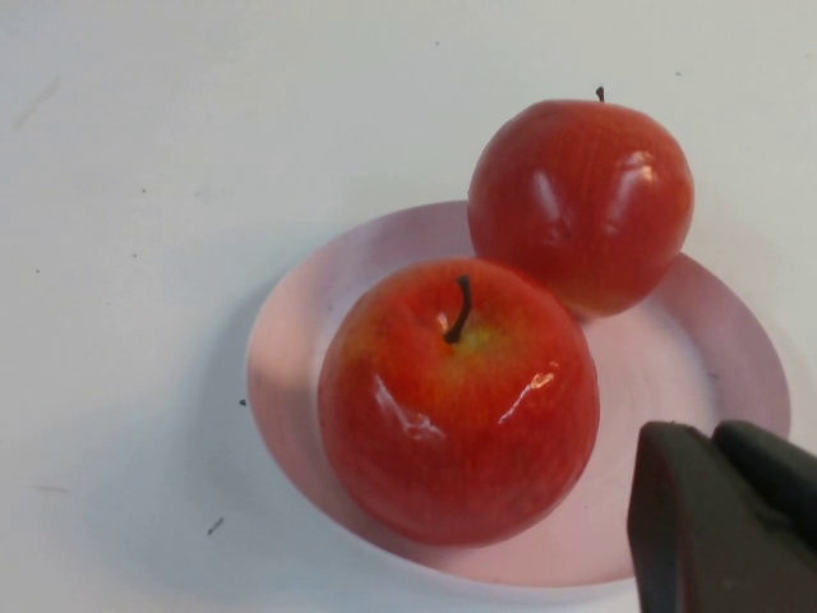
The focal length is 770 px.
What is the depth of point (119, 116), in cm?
43.6
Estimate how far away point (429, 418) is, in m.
0.188
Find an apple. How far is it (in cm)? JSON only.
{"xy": [457, 388], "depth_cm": 18.9}
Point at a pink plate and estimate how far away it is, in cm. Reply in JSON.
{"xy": [687, 356], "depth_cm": 29.0}
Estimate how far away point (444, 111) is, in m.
0.440
